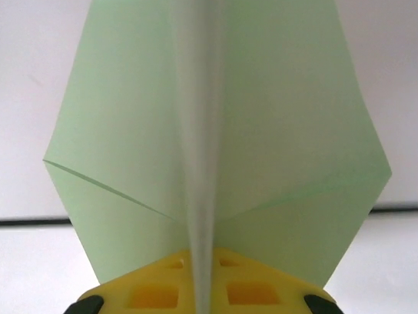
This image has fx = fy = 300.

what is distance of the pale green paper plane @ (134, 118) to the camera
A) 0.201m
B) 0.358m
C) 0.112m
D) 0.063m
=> C
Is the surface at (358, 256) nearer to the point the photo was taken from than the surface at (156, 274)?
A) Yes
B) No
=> B
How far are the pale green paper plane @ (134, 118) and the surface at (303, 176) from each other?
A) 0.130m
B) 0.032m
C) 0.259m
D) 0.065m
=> D
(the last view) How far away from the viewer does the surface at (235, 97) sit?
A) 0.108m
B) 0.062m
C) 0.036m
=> A
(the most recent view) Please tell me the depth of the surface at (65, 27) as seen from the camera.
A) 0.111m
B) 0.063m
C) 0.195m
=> A
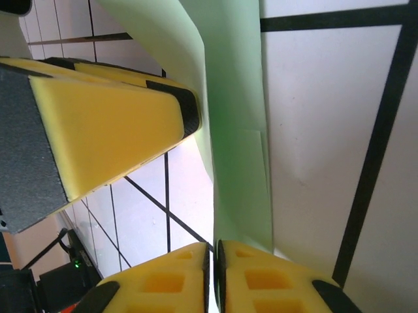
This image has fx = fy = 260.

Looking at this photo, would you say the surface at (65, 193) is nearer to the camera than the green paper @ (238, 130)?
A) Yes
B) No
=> A
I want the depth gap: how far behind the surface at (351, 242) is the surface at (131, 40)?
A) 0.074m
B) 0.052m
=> A
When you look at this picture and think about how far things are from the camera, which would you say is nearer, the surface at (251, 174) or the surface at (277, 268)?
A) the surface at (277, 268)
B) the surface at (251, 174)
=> A
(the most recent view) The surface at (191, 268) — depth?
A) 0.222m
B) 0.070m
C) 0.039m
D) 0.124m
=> B
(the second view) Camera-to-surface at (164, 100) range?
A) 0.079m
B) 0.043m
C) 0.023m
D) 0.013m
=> A
